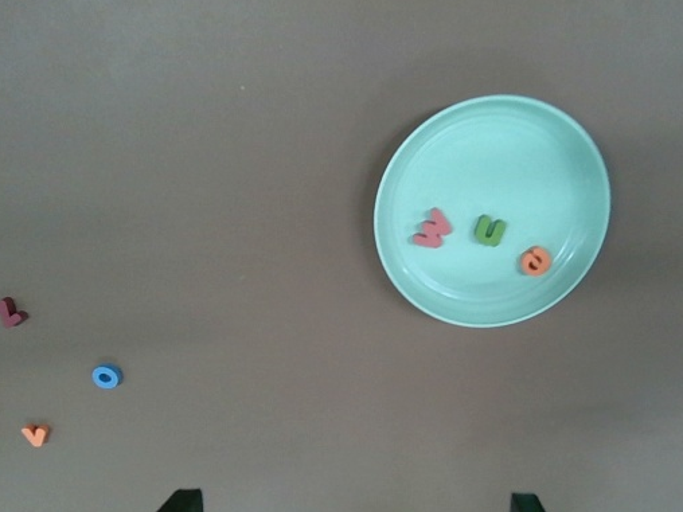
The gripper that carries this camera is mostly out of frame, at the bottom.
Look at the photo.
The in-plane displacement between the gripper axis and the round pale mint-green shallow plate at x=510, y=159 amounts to 109 mm right and 158 mm up.
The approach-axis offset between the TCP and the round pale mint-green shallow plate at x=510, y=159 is 291 mm.
